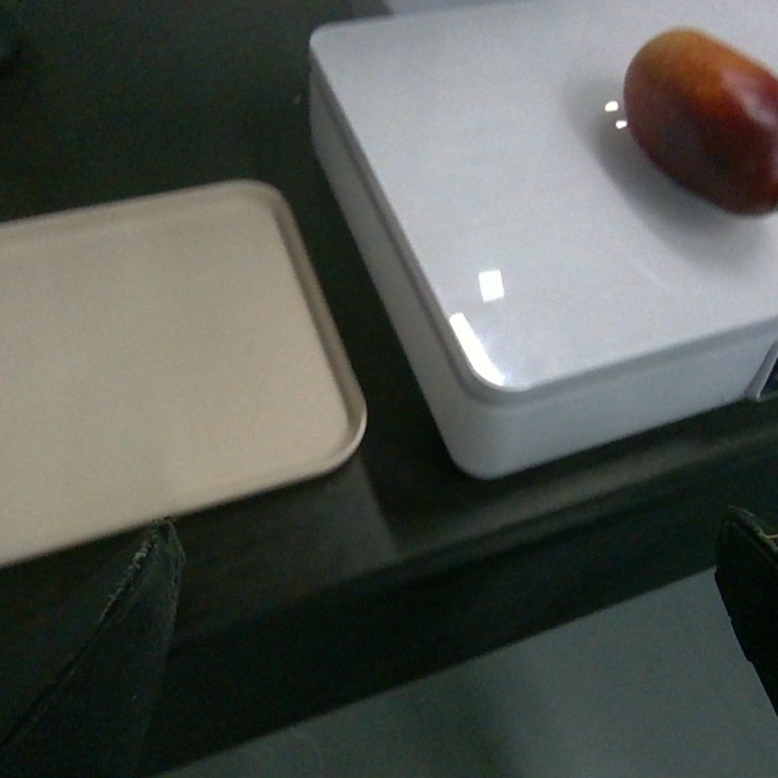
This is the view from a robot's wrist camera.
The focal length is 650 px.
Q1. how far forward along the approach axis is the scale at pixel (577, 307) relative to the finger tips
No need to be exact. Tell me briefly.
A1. 20 cm forward.

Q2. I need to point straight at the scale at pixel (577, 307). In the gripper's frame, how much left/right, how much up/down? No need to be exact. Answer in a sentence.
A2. Move 8 cm right and 4 cm down.

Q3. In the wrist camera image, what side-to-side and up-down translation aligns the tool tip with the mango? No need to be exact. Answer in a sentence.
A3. Jog 14 cm right and 3 cm up.

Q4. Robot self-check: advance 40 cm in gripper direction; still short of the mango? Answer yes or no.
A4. no

